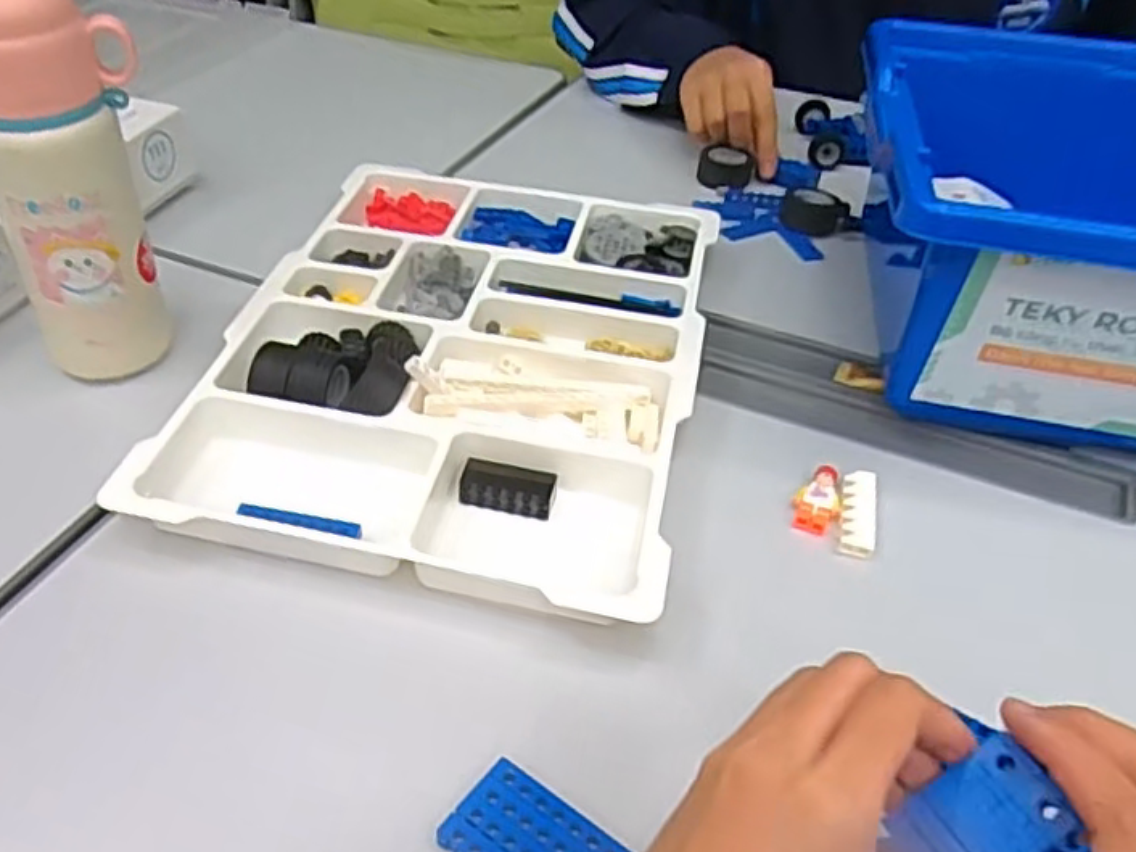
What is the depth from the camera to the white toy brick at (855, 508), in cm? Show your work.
Edges: (861, 470), (856, 557)
True span across the view ≈ 4.5 cm
Span in pixels = √((861 - 856)² + (557 - 470)²) = 87 px
Focal length ≈ 930 px
Distance from the camera = focal length · true span / span in pixels = 930 · 4.5 / 87 = 48.1 cm
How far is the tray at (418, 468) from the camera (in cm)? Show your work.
Edges: (102, 487), (671, 569)
True span across the view ≈ 34.4 cm
Span in pixels = √((671 - 102)² + (569 - 487)²) = 575 px
Distance from the camera = focal length · true span / span in pixels = 930 · 34.4 / 575 = 55.6 cm
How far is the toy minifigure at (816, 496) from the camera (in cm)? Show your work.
Edges: (820, 465), (820, 536)
True span across the view ≈ 3.7 cm
Span in pixels = 536 - 465 = 71 px
Distance from the camera = focal length · true span / span in pixels = 930 · 3.7 / 71 = 48.5 cm
